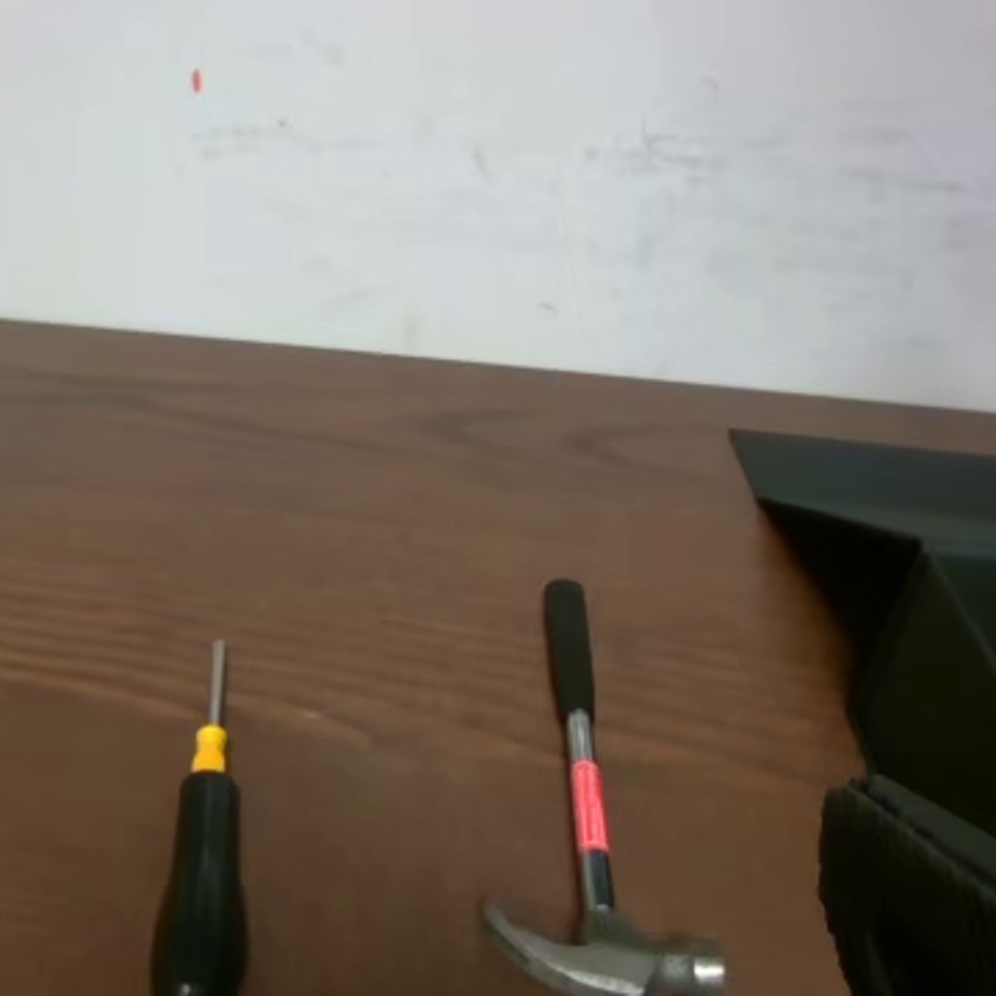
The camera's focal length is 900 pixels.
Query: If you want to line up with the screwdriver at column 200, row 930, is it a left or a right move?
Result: My answer: left.
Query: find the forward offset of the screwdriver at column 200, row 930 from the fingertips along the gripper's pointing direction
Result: Still 95 mm.
